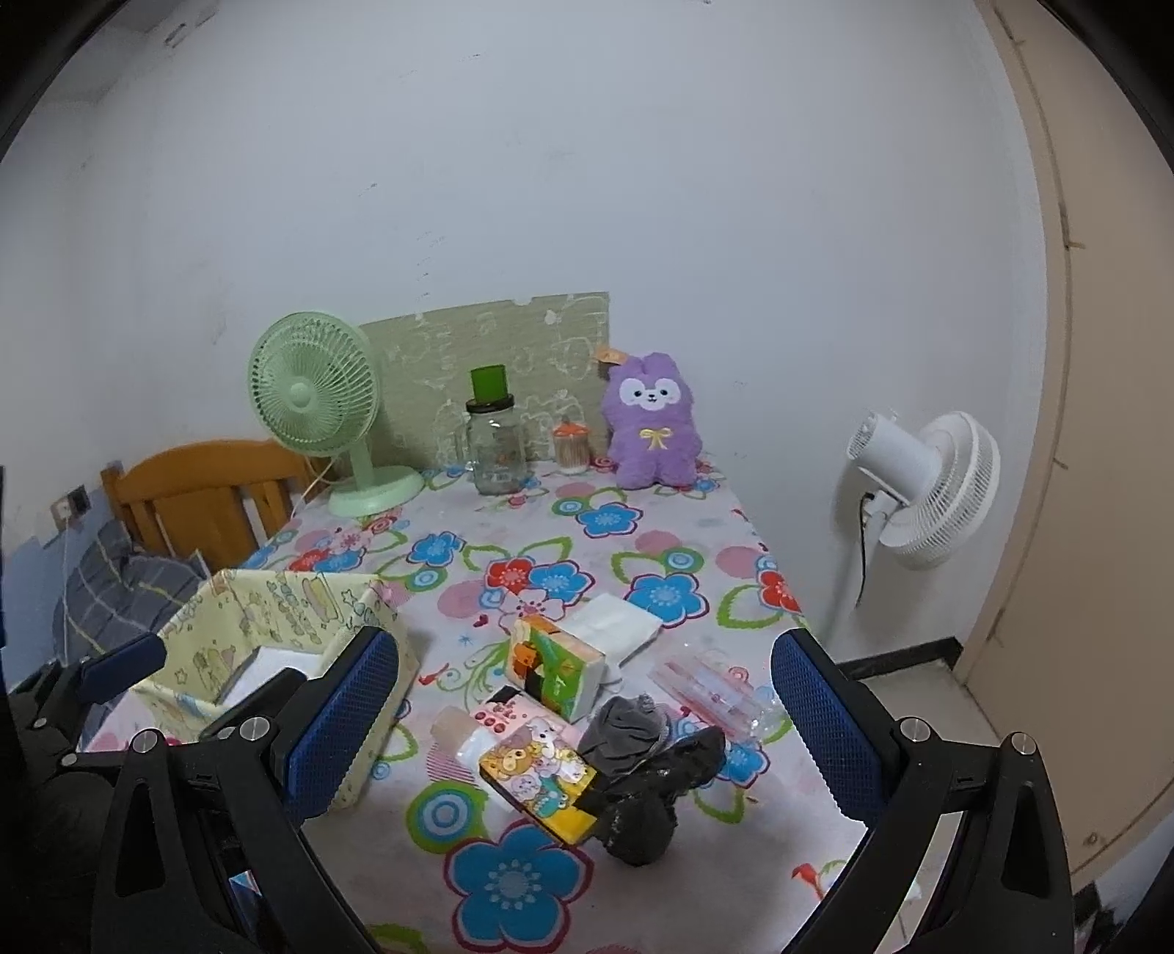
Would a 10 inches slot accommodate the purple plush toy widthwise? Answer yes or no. Yes
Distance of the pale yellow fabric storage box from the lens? 13.3 inches
